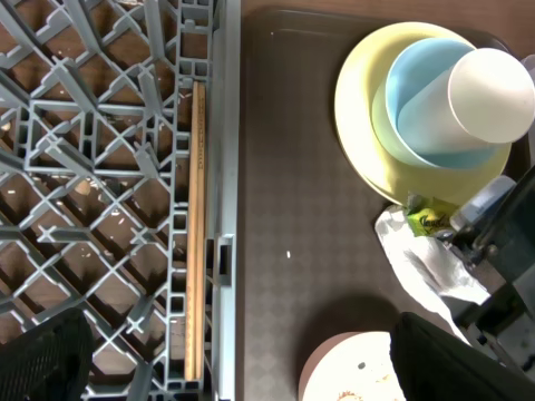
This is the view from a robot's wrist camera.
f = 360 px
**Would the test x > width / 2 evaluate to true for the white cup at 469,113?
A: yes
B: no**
A

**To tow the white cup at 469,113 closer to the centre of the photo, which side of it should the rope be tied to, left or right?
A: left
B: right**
A

